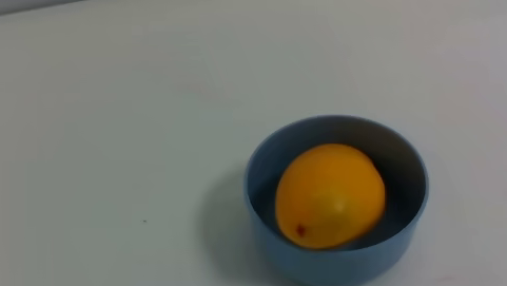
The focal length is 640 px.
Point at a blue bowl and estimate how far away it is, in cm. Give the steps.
Location: (343, 268)
Edges: (253, 223), (427, 177)
Size in pixels = √((427 − 253)² + (223 − 177)²) = 180 px
True size ≈ 11.4 cm
Depth = focal length × true size ÷ size in pixels = 640 × 11.4 ÷ 180 = 40.5 cm
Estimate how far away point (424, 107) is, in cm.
52.9
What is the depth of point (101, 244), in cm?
47.0
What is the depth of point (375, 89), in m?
0.550
